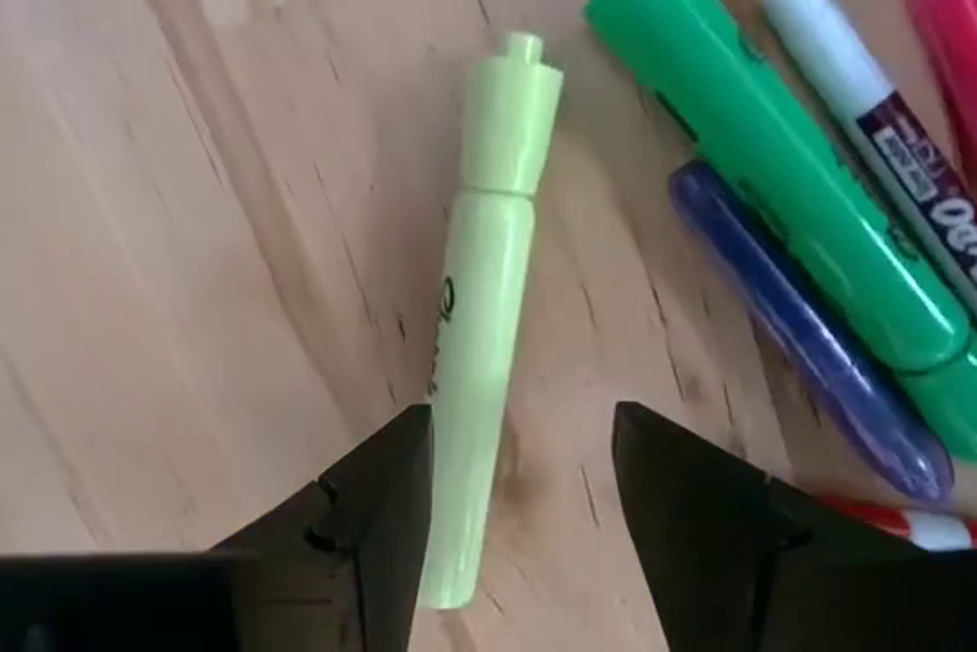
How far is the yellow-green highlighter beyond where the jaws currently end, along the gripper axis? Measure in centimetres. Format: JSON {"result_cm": 0.8}
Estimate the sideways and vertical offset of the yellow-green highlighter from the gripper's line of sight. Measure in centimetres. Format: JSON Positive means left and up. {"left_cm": 0.8, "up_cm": 2.5}
